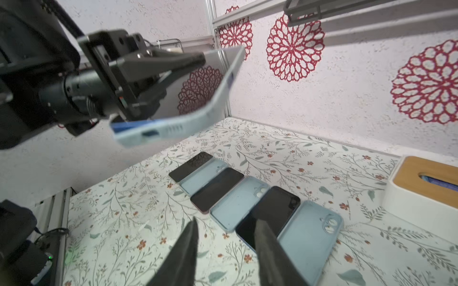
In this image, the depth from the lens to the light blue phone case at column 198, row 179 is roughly 48.2 cm.
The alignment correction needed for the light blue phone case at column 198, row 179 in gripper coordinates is 9.1 cm left and 22.6 cm down.
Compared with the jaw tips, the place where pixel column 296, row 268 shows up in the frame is lower.
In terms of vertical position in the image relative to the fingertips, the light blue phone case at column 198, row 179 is further up.
